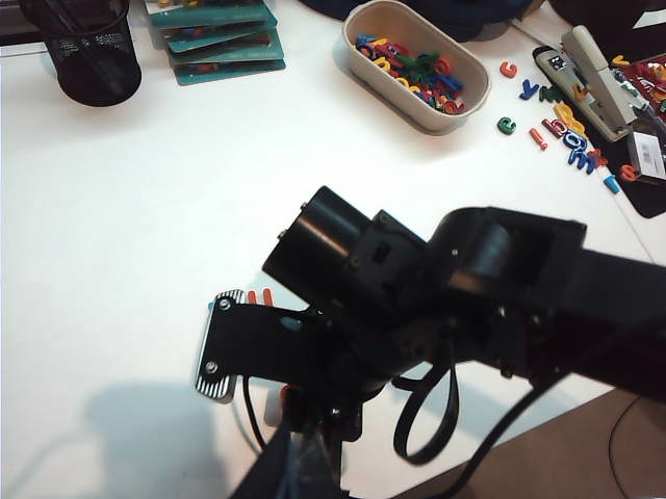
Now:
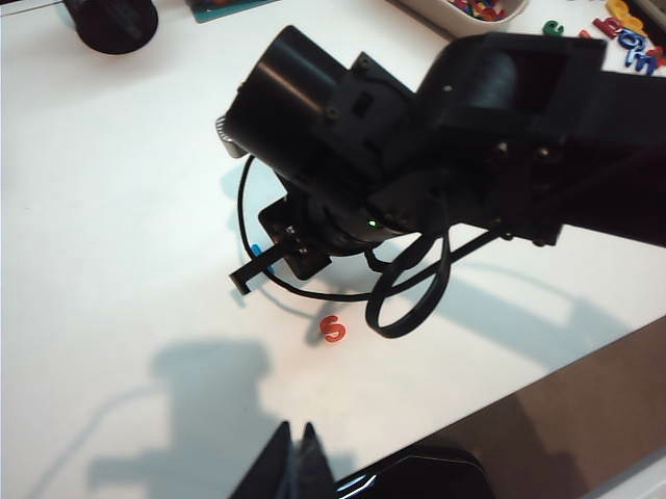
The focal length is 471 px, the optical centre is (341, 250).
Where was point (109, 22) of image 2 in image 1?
[93, 76]
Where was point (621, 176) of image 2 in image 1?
moved
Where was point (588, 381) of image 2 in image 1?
[530, 453]
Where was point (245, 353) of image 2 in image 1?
[192, 415]
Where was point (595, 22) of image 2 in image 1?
[544, 122]
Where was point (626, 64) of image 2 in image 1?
[569, 162]
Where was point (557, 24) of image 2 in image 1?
[510, 121]
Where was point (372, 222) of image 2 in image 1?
moved
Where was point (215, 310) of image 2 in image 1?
[167, 368]
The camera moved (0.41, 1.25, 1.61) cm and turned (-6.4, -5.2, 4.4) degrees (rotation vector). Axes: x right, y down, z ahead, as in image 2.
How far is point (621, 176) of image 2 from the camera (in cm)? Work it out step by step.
In image 1: it moved, so can't triangulate
Depth ≈ 14.1 cm
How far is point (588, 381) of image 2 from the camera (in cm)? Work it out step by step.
In image 1: (530, 453)
Lens distortion: small
Without the rotation = (530, 453) rotated by (6.4, 5.2, -4.4) degrees = (586, 384)
Shift in y = 384 − 381 = 3 px, too small to triangulate
Depth ≈ 115.5 cm
